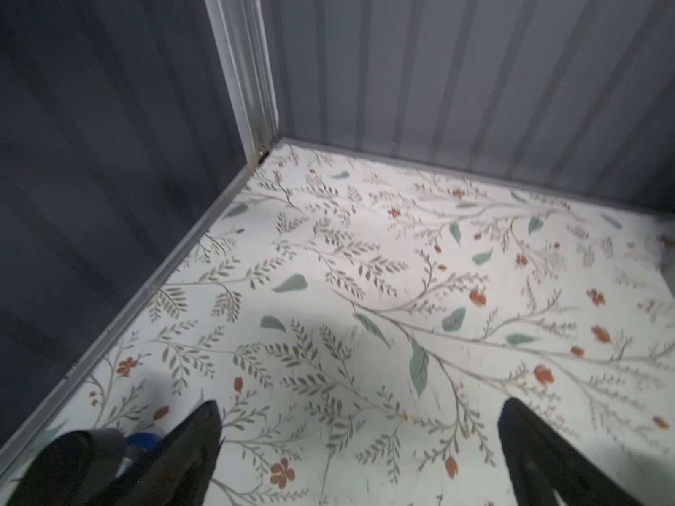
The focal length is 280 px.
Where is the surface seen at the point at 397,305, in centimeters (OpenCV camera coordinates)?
(5.5, 4.5, 25.2)

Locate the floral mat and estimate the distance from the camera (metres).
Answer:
[392, 271], 0.275 metres

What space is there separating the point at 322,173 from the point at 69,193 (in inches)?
9.42

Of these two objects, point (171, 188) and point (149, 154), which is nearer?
point (149, 154)

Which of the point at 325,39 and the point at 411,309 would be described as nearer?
the point at 411,309

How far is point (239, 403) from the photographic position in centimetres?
20.6

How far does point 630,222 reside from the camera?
315mm

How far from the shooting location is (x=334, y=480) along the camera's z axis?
17.7cm

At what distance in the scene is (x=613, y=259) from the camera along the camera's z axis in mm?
281

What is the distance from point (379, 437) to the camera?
190mm

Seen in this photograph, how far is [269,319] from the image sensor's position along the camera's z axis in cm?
24.6

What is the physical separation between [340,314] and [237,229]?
0.479 ft

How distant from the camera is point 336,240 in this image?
30.1 cm

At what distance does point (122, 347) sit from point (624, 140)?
0.560 meters

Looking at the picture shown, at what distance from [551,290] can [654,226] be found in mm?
191

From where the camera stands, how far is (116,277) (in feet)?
0.962

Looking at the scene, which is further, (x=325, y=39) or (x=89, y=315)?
(x=325, y=39)

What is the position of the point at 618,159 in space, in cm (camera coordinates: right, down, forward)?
(36.1, -11.2, 33.5)
